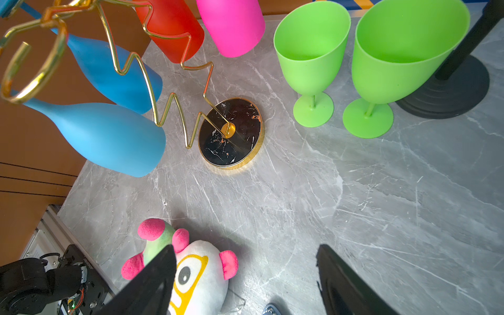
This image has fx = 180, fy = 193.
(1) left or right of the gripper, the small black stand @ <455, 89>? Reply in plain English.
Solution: Right.
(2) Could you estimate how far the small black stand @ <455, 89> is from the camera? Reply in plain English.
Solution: It's roughly 259 mm from the lens.
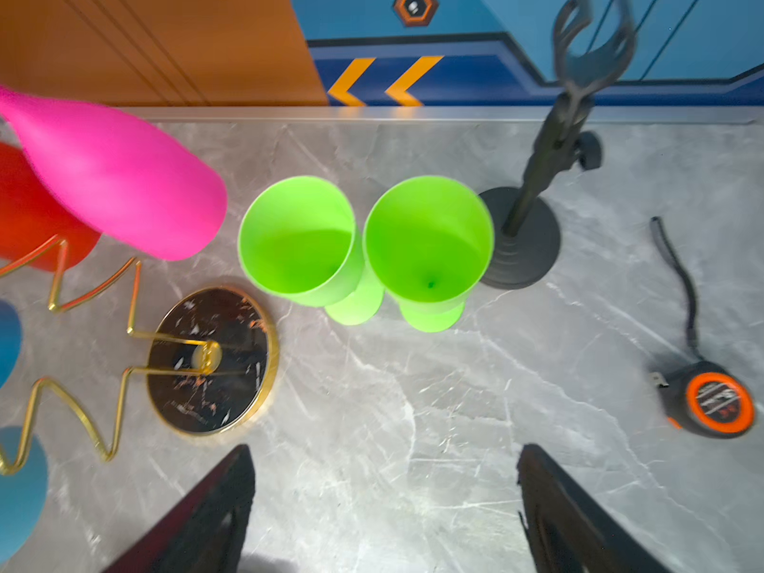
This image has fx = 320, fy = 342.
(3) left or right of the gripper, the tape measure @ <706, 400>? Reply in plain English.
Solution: Right.
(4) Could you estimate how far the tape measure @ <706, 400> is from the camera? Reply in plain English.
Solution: It's roughly 270 mm from the lens.
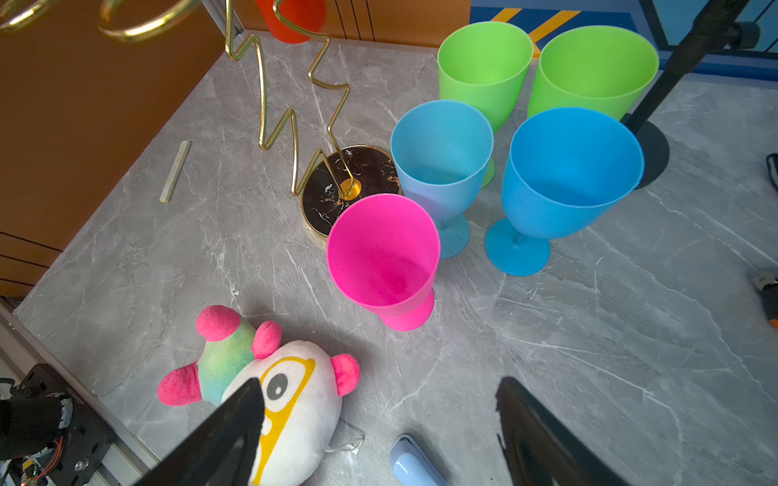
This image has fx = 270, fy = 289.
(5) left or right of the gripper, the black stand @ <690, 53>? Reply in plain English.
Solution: Right.
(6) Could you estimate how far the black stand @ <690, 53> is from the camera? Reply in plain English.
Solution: It's roughly 243 mm from the lens.
